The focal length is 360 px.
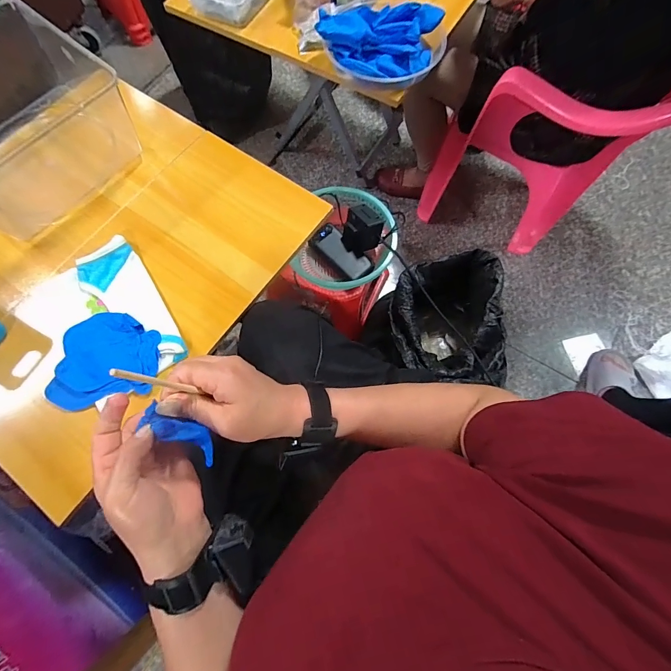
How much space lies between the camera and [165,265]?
54.9 centimetres

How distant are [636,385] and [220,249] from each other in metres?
1.063

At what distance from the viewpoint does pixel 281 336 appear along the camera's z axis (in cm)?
53.9

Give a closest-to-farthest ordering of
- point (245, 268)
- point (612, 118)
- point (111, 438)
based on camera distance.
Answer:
point (111, 438) < point (245, 268) < point (612, 118)

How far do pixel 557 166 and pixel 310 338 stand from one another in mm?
755

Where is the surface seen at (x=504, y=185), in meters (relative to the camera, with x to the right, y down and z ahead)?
(0.537, -0.482, 1.155)

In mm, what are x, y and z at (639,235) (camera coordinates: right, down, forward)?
(903, -302, 1103)

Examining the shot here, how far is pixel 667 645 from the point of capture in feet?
0.496

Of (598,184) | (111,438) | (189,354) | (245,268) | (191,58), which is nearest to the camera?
(111,438)

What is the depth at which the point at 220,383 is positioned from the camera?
31.6 centimetres

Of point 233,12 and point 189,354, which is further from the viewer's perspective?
point 233,12

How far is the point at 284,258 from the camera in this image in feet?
1.875

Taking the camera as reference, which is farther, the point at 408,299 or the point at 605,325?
the point at 605,325

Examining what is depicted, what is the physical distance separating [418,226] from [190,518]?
103.2 centimetres

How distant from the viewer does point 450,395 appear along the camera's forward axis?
386 millimetres

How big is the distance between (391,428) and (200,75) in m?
1.201

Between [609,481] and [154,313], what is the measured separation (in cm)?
54.1

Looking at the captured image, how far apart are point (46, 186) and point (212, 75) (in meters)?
0.700

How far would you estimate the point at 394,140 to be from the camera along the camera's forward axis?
1.194 metres

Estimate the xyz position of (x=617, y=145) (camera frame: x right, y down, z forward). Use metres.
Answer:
(0.585, -0.400, 0.761)

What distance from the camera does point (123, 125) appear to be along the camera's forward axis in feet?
2.002

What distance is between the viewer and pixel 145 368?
488 millimetres

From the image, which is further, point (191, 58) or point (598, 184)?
point (598, 184)
